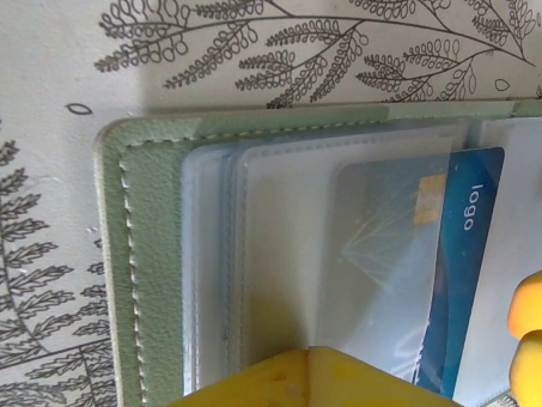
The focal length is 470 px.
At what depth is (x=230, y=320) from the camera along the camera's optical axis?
8.2 cm

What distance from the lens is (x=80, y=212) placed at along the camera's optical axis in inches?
2.89

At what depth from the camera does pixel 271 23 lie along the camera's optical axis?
3.14 inches

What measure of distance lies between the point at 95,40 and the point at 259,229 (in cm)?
3.7

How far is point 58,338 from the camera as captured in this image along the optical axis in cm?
7.7

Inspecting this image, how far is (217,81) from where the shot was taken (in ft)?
0.26

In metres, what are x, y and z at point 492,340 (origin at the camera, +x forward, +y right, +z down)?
(0.142, 0.070, 0.043)

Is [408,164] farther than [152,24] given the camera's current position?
Yes

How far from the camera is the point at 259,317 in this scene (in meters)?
0.08

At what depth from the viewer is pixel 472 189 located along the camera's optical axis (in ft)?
0.36

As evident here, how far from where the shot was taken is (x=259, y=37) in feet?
0.26

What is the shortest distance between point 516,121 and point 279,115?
0.226ft

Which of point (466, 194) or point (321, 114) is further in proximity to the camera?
point (466, 194)

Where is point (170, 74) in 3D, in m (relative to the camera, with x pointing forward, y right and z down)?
(0.074, -0.016, -0.020)

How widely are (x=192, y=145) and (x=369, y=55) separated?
0.140 ft

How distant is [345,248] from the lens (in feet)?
0.30

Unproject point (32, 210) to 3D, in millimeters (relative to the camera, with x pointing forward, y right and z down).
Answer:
(70, -35, 1)

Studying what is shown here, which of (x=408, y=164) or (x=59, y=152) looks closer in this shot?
(x=59, y=152)

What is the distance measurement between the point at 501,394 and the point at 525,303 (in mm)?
71

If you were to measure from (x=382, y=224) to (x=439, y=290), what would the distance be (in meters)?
0.03
